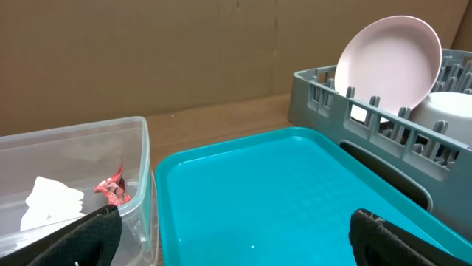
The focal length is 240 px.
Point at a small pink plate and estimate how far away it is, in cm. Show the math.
Pixel: (389, 63)
Edge pixels: (348, 45), (437, 77)
Apparent span = √((437 - 348)² + (77 - 45)²) = 95 px
Actual span ≈ 16.7 cm
Distance = focal length · actual span / apparent span = 240 · 16.7 / 95 = 42.2 cm
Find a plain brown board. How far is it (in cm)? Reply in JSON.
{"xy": [105, 59], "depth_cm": 50.7}
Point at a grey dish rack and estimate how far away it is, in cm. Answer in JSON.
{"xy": [425, 159], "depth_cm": 28.6}
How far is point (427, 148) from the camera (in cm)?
28.2
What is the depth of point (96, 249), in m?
0.080
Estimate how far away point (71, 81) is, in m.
0.508
